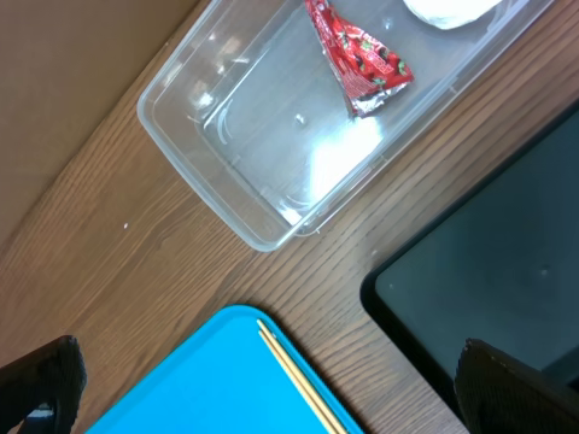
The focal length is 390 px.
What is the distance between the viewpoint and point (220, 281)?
17.49 inches

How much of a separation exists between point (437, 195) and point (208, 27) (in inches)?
10.35

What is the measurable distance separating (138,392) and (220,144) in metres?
0.321

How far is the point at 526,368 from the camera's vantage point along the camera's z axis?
0.078m

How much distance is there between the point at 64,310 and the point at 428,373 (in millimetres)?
452

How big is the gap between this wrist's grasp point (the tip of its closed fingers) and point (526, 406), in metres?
0.053

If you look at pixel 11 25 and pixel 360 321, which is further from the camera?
pixel 360 321

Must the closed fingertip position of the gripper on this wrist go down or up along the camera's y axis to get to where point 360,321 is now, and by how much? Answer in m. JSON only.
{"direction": "down", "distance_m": 0.072}

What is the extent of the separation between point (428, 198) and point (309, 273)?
0.462ft

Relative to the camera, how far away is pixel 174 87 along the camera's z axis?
366mm

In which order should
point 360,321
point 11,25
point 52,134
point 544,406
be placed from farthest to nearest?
point 52,134
point 360,321
point 11,25
point 544,406

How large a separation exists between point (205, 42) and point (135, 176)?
0.638ft

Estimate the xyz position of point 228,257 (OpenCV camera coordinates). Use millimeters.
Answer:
(-69, 46, 441)

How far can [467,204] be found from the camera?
37.4cm

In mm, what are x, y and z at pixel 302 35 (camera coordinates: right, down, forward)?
(13, -191, 410)

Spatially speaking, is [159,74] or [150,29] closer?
[159,74]

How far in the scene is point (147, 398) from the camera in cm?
47.1

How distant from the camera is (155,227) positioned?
0.465 metres

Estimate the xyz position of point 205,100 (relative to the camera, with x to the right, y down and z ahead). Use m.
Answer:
(-0.092, -0.128, 0.424)

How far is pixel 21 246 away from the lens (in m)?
0.522

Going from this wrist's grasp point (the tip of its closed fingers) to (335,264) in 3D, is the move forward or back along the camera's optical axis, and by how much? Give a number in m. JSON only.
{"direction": "forward", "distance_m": 0.314}

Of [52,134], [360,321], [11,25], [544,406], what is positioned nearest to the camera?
[544,406]

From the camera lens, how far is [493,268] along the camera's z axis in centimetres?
36.9

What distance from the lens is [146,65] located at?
458 mm

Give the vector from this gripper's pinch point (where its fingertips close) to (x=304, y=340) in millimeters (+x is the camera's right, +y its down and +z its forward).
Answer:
(21, 97, 324)

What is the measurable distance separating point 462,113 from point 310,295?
0.232 meters

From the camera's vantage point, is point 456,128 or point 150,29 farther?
point 150,29
